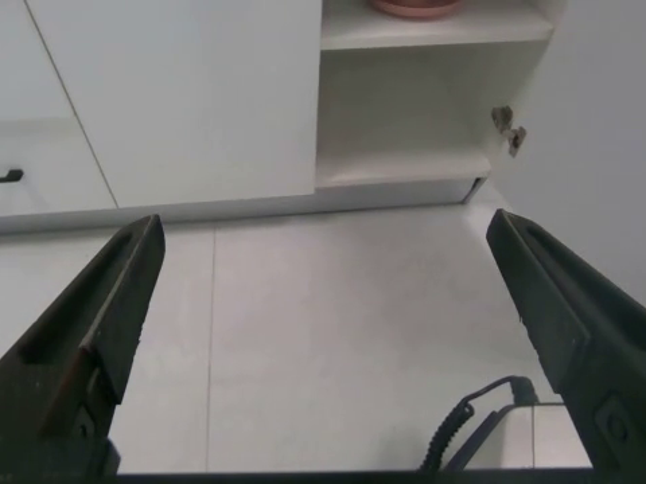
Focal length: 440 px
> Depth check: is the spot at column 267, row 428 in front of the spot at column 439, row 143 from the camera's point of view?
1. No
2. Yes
2.
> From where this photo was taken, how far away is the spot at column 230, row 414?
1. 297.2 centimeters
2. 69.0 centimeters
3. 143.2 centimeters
2.
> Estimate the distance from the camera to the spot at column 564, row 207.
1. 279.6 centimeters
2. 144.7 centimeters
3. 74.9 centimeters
3.
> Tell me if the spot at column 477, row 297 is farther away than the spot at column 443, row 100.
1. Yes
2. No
2.
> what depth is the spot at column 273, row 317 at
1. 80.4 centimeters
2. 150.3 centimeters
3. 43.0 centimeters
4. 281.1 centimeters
1.
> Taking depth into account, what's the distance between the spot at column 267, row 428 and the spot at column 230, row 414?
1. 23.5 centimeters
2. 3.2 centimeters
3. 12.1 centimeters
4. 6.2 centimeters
4.
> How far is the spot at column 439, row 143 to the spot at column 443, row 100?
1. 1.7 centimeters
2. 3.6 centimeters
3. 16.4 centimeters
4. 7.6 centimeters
3.
